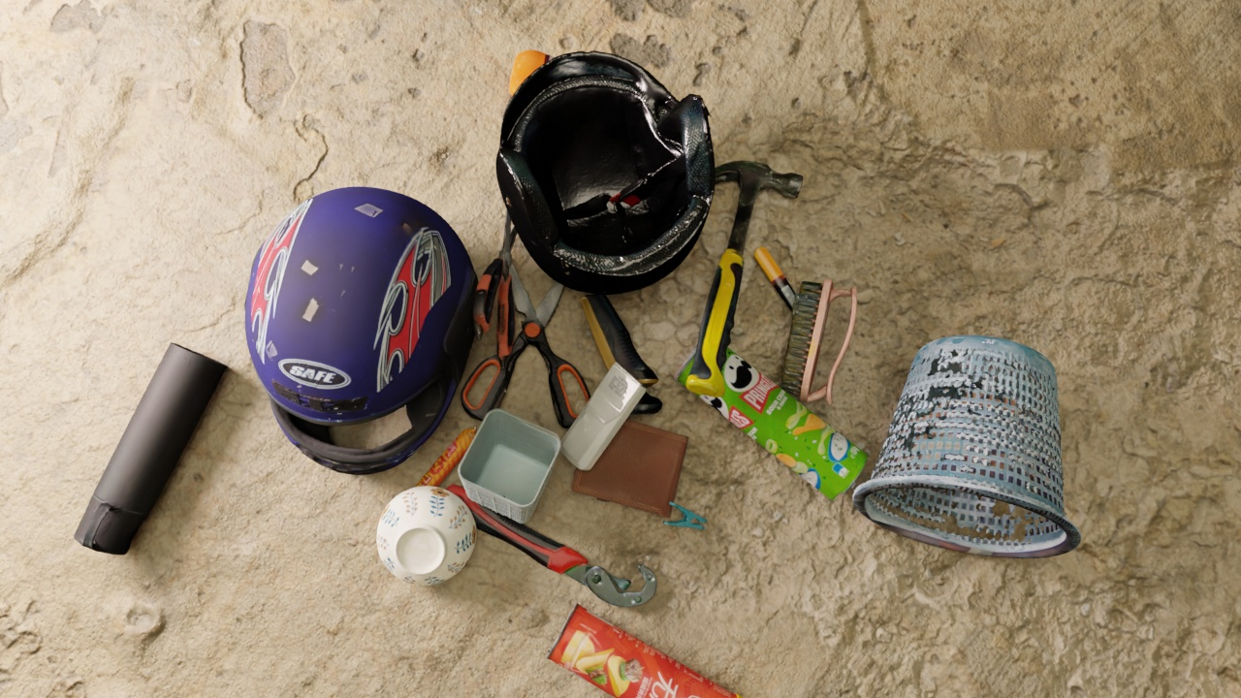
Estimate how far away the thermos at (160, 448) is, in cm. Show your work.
Opposite edges: (200, 353), (97, 551)
True size across the view ≈ 25.6 cm
Size in pixels = sqrt((200 - 97)^2 + (551 - 353)^2) = 223 px
Focal length ≈ 890 px
Depth = focal length * true size / size in pixels = 890 * 25.6 / 223 = 102.2 cm
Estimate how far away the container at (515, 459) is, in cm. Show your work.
Opposite edges: (526, 420), (486, 508)
True size across the view ≈ 10.9 cm
Size in pixels = sqrt((526 - 486)^2 + (508 - 420)^2) = 97 px
Depth = focal length * true size / size in pixels = 890 * 10.9 / 97 = 100.0 cm
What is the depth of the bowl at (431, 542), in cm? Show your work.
Opposite edges: (376, 535), (475, 535)
True size across the view ≈ 11.2 cm
Size in pixels = 475 - 376 = 99 px
Depth = focal length * true size / size in pixels = 890 * 11.2 / 99 = 100.7 cm
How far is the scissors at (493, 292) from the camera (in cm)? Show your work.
Opposite edges: (507, 215), (498, 354)
True size across the view ≈ 16.2 cm
Size in pixels = sqrt((507 - 498)^2 + (354 - 215)^2) = 139 px
Depth = focal length * true size / size in pixels = 890 * 16.2 / 139 = 103.7 cm
